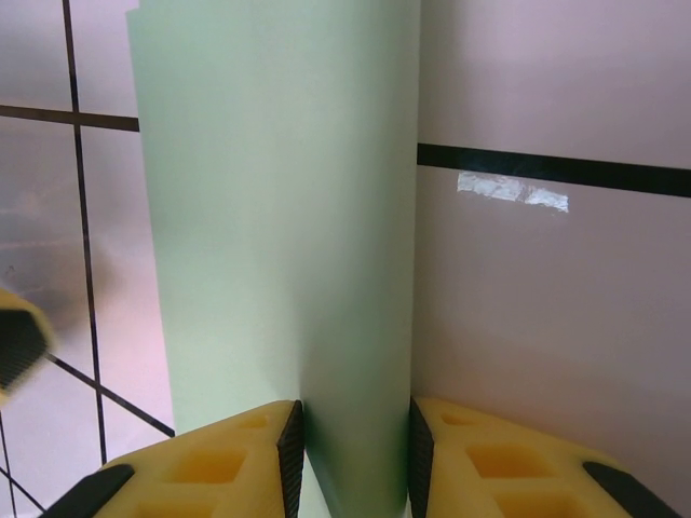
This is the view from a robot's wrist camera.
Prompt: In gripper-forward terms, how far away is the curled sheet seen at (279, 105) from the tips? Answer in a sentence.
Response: In the pointing direction, the distance still to close between the jaws and the curled sheet seen at (279, 105) is 3.1 cm.

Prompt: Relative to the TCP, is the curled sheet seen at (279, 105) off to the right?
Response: nope

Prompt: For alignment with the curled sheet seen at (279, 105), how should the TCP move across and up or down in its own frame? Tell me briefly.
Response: You'd move 1.7 cm to the left and 6.2 cm up.

